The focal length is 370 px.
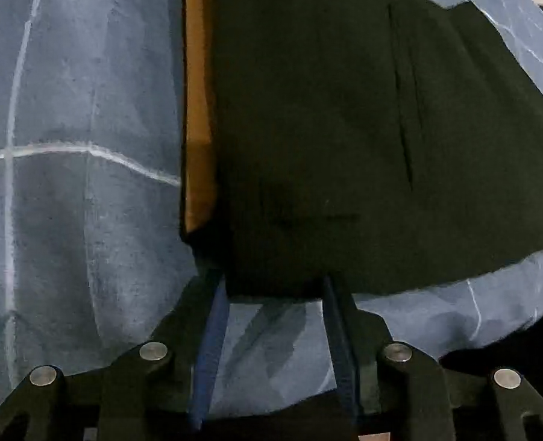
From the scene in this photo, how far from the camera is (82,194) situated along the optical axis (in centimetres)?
11.5

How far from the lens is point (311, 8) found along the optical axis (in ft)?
0.50

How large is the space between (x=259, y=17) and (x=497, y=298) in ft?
0.76

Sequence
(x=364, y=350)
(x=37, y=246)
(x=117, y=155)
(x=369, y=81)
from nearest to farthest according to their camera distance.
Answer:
(x=364, y=350), (x=37, y=246), (x=117, y=155), (x=369, y=81)

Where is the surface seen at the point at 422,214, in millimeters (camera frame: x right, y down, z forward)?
(78, -2, 182)

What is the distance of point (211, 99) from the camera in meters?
0.13

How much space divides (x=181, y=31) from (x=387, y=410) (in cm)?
16.2

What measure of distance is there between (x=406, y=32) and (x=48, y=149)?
0.20m

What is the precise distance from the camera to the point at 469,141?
21.4cm

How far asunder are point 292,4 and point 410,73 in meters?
0.08

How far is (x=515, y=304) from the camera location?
0.23 metres

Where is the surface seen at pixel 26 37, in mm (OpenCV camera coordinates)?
(-96, -68, 108)

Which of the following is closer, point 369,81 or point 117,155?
point 117,155

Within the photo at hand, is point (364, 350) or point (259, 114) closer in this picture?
point (364, 350)

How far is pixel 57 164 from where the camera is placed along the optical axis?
0.362 ft

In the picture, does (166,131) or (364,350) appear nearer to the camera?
(364,350)

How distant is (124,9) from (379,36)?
13.0 cm

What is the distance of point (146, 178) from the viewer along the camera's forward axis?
0.430 ft

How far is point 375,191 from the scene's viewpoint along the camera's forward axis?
0.16 meters

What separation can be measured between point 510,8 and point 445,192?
464 millimetres

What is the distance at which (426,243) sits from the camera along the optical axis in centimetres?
18.1

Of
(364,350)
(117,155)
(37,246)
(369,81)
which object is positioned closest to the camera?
(364,350)

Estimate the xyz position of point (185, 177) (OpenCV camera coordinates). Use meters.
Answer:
(-0.031, -0.015, 0.131)
